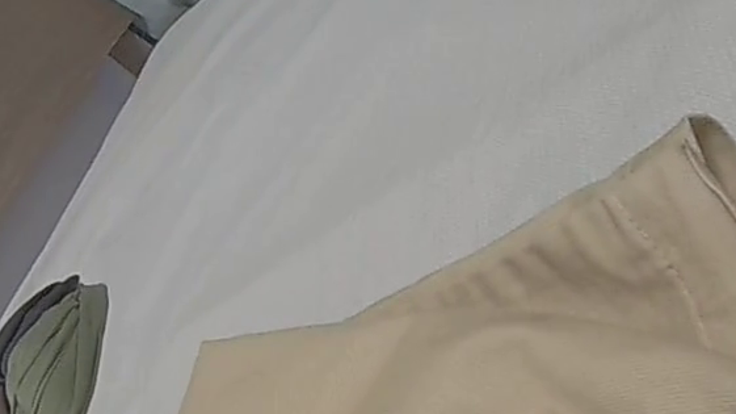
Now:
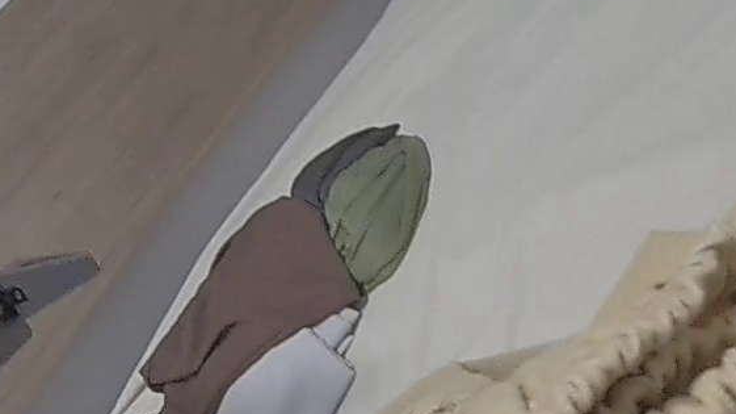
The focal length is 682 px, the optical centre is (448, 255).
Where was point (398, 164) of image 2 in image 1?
[69, 322]
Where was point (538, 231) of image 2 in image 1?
[174, 376]
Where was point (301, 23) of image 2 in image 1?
[15, 177]
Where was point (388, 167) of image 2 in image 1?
[59, 327]
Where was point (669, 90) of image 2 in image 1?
[291, 186]
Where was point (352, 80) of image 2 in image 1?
[64, 230]
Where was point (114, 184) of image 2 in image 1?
out of view
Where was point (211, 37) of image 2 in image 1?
out of view
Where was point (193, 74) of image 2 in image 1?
out of view
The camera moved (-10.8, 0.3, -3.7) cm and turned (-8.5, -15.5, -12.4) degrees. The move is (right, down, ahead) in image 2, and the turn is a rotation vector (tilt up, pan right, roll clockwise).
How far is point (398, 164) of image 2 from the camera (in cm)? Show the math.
Same point in image 1: (69, 322)
Lens distortion: too large to triangulate
Depth by eye ≈ 60.3 cm
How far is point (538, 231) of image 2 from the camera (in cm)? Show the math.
Same point in image 1: (174, 376)
Lens distortion: too large to triangulate
Depth by eye ≈ 41.8 cm
